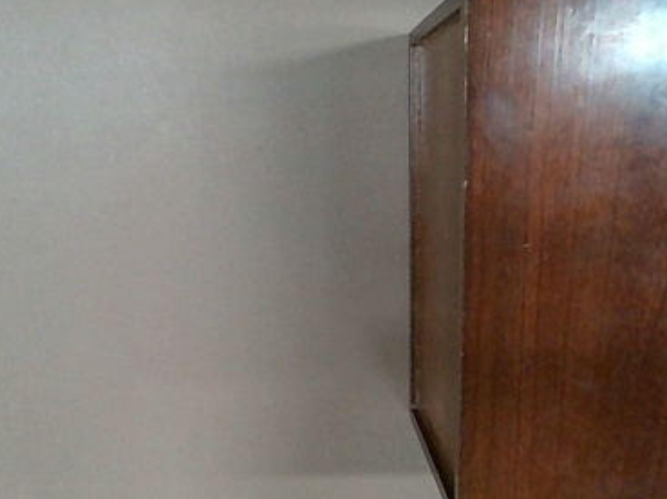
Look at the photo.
Which is farther away in this picture, the surface at (566, 433) or the surface at (364, 420)? Answer: the surface at (364, 420)
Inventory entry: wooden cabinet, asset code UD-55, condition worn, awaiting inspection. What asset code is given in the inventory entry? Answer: The asset code is UD-55.
How far into the scene is the surface at (308, 322), counting from the camera? I need it in inches. Answer: 25.8 in
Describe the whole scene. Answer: A reddish-brown wooden piece, possibly furniture, fills the right side of the view, with a bright reflection near its top corner. Its narrower side has a raised edge around a recessed, duller panel. The rest of the view is a plain grey surface with soft shadows.
What's the camera's distance to the point at (626, 250)? I need it in inches. Answer: 17.3 in
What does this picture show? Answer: It shows a shiny reddish-brown wooden object beside a plain grey surface.
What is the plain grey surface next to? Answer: A brown wooden object
How far apart, point to point, are the surface at (429, 37) and the point at (626, 250)? I need it in inches. Answer: 8.7 in
